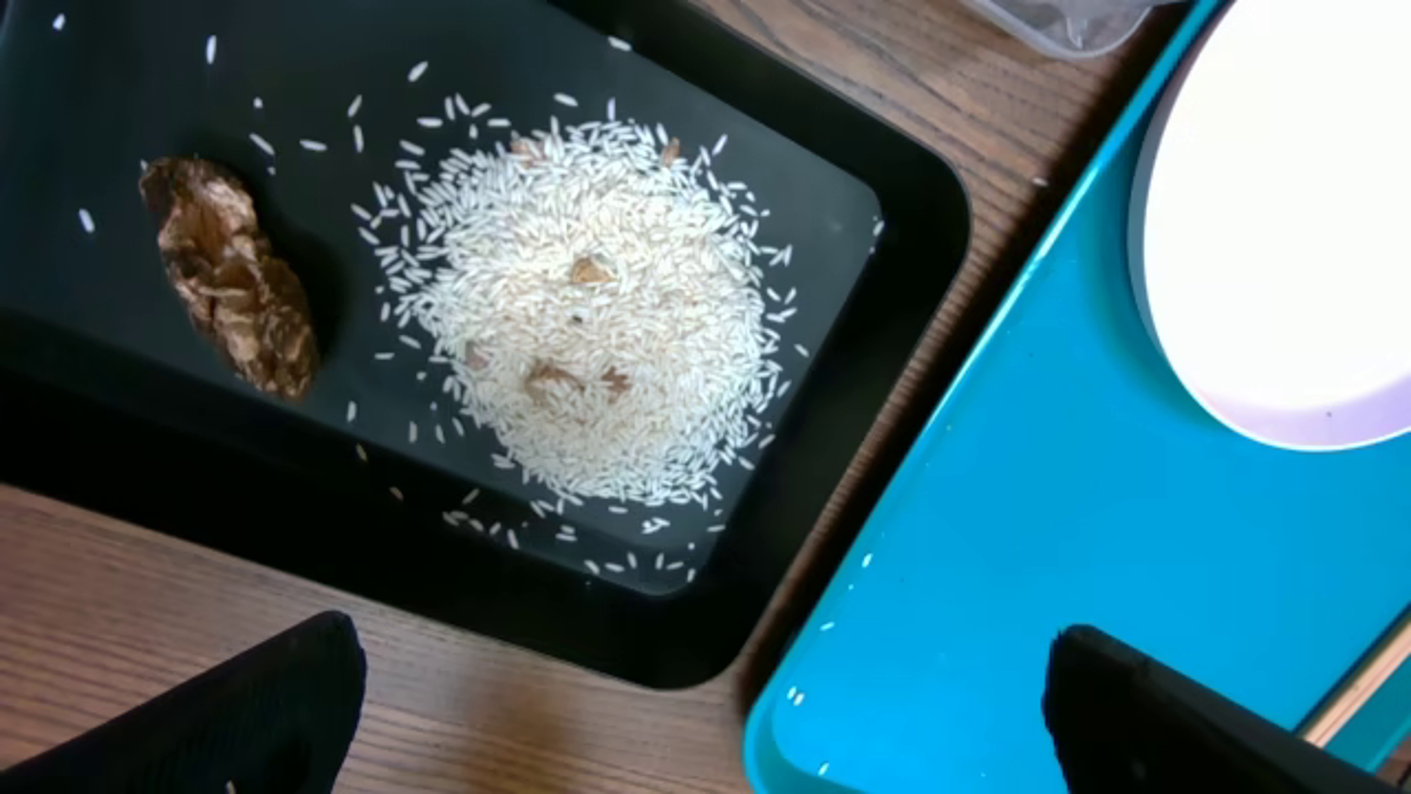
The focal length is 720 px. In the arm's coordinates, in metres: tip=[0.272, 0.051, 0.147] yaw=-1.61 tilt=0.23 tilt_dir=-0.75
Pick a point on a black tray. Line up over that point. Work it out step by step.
Black tray: at (139, 433)
Spot straight below the gripper: (637, 381)
Error right in the picture ≈ -0.153 m
Error up in the picture ≈ -0.014 m
Picture right, in the arm's axes = (cos(yaw), sin(yaw)) = (cos(-1.61), sin(-1.61)) = (-0.039, -0.999)
Picture up, in the arm's axes = (-sin(yaw), cos(yaw)) = (0.999, -0.039)
Move = error right * picture right + error up * picture up = -0.153 * (-0.039, -0.999) + (-0.014) * (0.999, -0.039) = (-0.008, 0.153) m
Goal = tip + move = (0.272, 0.051) + (-0.008, 0.153) = (0.264, 0.204) m
Length of the move = sqrt((-0.008)^2 + 0.153^2) = 0.153 m
Lined up before moving (within 0.02 m)? 0.153 >= 0.02, so no
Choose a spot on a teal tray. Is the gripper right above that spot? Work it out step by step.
Teal tray: at (1081, 508)
Spot straight below the gripper: (637, 381)
Error right in the picture ≈ 0.175 m
Error up in the picture ≈ -0.059 m
Picture right, in the arm's axes = (cos(yaw), sin(yaw)) = (cos(-1.61), sin(-1.61)) = (-0.039, -0.999)
Picture up, in the arm's axes = (-sin(yaw), cos(yaw)) = (0.999, -0.039)
Move = error right * picture right + error up * picture up = 0.175 * (-0.039, -0.999) + (-0.059) * (0.999, -0.039) = (-0.066, -0.173) m
Goal = tip + move = (0.272, 0.051) + (-0.066, -0.173) = (0.206, -0.122) m
Length of the move = sqrt((-0.066)^2 + (-0.173)^2) = 0.185 m
Lined up (within 0.02 m)? 0.185 >= 0.02, so no
